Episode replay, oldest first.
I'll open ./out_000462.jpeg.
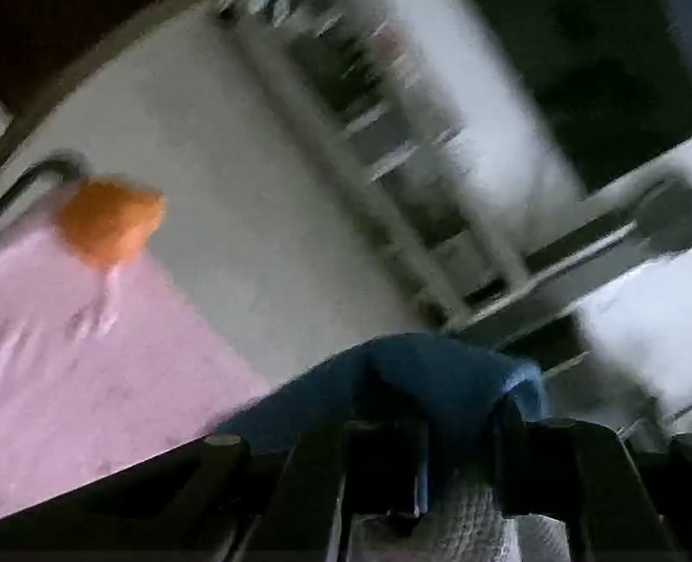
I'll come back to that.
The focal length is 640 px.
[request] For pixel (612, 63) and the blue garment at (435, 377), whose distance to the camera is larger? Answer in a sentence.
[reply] It would be pixel (612, 63).
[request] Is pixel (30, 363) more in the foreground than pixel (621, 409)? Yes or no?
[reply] Yes
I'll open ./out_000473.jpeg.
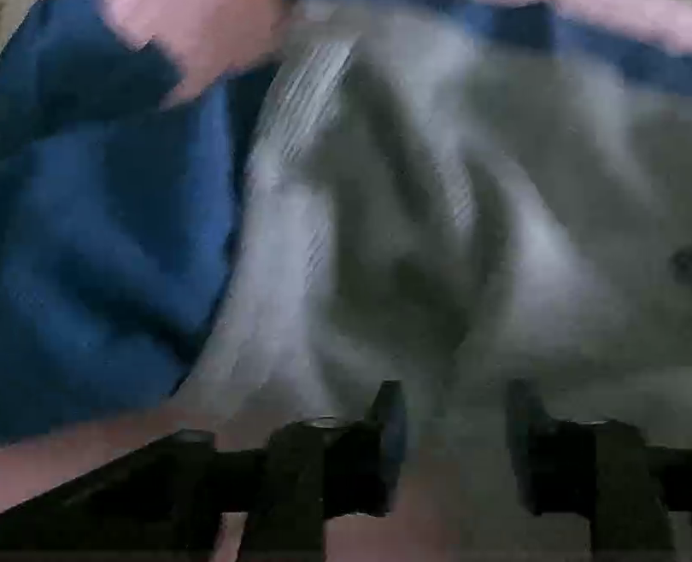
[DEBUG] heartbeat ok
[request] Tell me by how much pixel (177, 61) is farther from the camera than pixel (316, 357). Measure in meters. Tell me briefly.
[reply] by 0.07 meters
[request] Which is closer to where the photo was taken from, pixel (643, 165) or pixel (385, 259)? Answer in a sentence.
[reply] Pixel (385, 259) is the nearer one.
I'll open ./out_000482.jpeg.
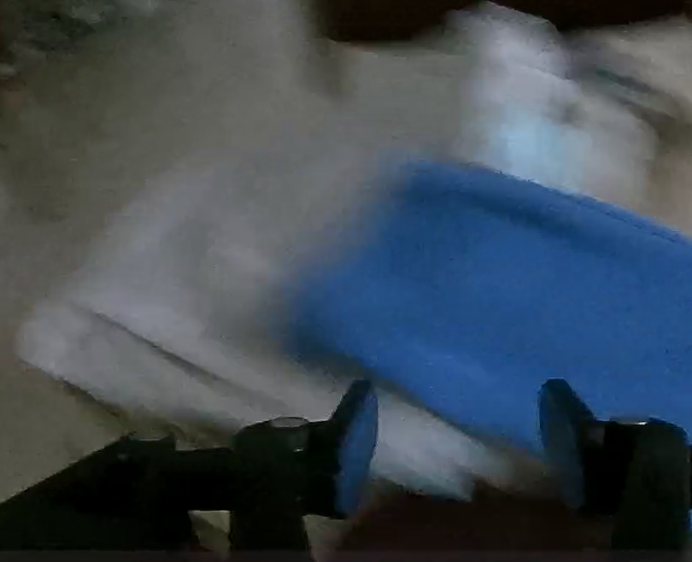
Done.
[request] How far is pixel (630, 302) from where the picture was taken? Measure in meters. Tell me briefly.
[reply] Looks like 0.21 meters.
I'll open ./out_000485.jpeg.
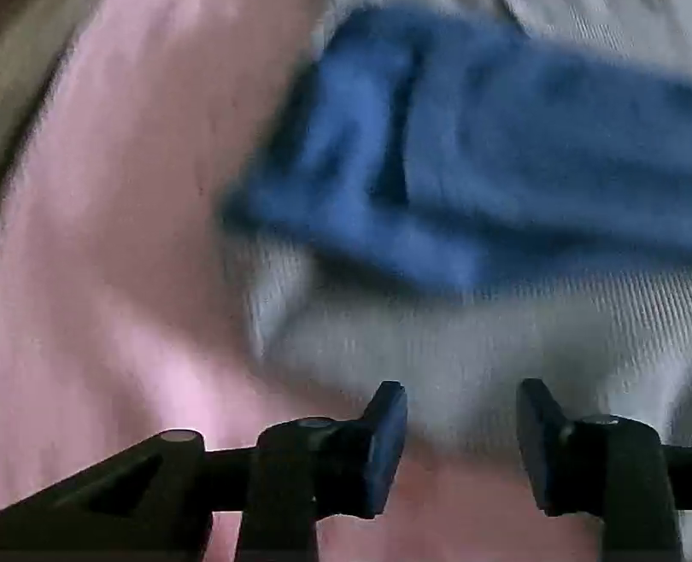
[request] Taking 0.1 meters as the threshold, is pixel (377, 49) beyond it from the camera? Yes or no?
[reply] Yes
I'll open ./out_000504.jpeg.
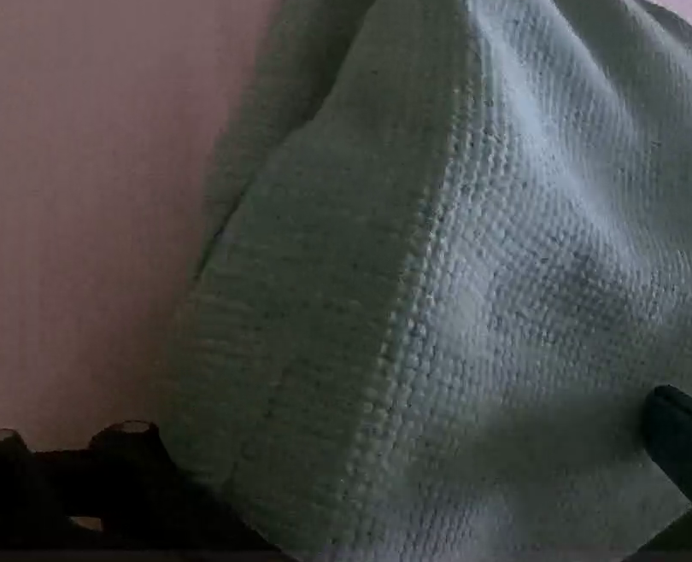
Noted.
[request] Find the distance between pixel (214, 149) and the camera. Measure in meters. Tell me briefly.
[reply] Maybe 0.16 meters.
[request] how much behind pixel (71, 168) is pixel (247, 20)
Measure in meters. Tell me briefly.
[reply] Something like 0.03 meters.
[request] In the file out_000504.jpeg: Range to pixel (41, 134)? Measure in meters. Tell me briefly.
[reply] Around 0.14 meters.
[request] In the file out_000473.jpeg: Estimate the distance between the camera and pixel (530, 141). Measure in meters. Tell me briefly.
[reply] Roughly 0.29 meters from the viewpoint.
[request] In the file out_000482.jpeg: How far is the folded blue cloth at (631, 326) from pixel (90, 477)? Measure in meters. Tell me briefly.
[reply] 0.19 meters or so.
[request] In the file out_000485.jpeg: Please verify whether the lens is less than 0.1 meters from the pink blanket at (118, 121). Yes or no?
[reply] No
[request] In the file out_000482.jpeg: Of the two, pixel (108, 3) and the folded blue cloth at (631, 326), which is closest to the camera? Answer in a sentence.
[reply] Pretty sure it's the folded blue cloth at (631, 326).
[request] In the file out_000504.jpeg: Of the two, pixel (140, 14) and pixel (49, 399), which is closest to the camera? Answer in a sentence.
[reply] That would be pixel (49, 399).
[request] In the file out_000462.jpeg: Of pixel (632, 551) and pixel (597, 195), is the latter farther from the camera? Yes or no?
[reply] Yes
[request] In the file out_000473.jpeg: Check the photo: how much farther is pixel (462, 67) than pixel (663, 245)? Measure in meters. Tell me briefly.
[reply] 0.04 meters.
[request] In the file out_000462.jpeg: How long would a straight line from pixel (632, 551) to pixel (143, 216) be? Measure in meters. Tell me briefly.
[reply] About 0.65 meters apart.
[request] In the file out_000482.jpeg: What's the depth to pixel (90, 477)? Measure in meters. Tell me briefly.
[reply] About 0.09 meters from the camera.
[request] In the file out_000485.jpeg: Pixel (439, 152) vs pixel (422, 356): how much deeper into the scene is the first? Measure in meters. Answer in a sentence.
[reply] My estimate is 0.04 meters.
